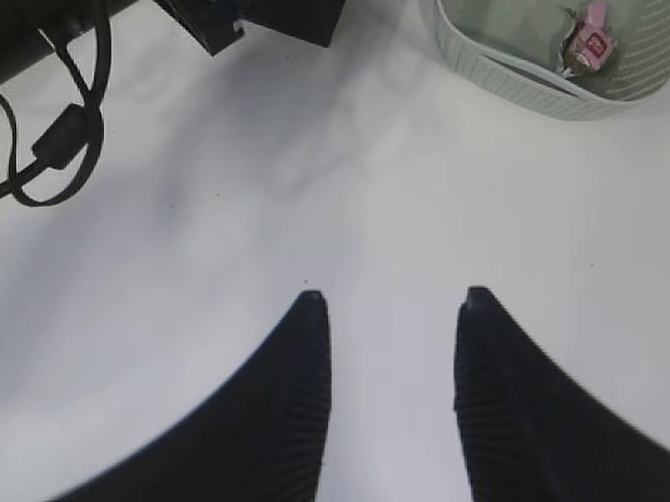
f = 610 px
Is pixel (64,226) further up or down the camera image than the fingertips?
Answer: Up.
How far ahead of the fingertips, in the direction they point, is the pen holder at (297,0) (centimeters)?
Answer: 29.1 cm.
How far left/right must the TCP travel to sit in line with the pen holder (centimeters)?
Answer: Left: 5.1 cm.
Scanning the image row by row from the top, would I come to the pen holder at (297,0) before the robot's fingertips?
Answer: Yes.
